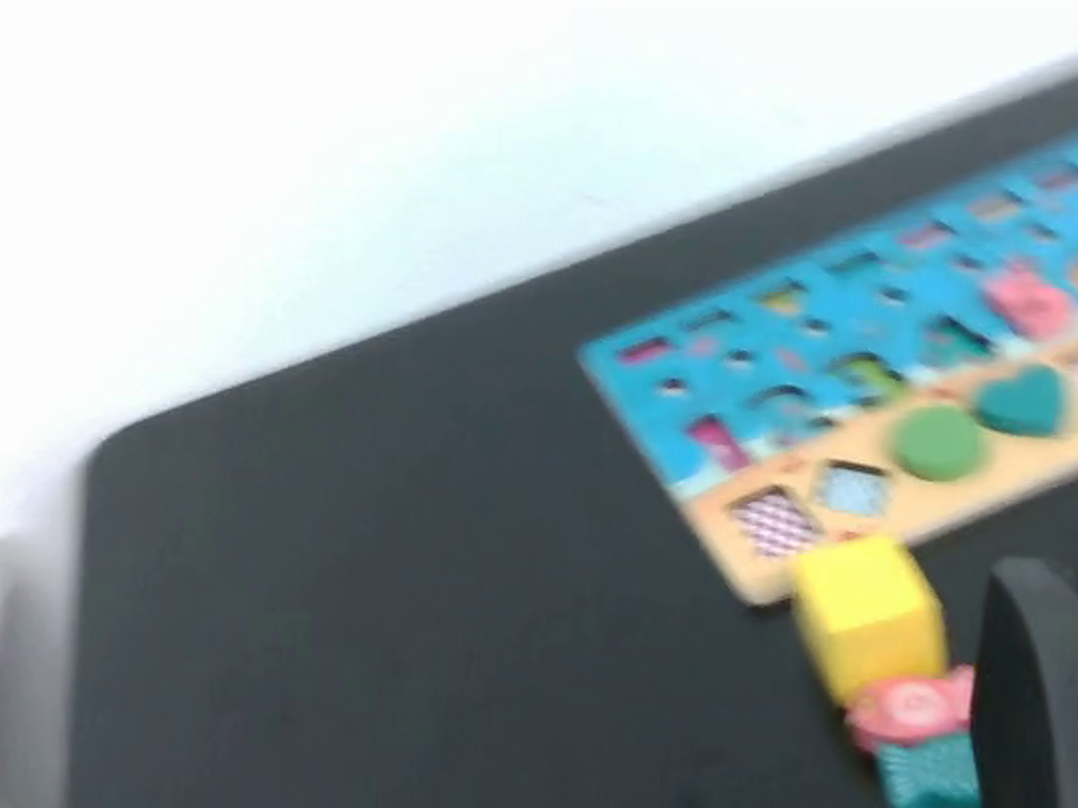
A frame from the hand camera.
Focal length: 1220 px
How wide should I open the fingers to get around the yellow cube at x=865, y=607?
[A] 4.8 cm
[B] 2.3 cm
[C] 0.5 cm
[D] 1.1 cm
[A]
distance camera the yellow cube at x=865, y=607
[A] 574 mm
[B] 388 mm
[B]
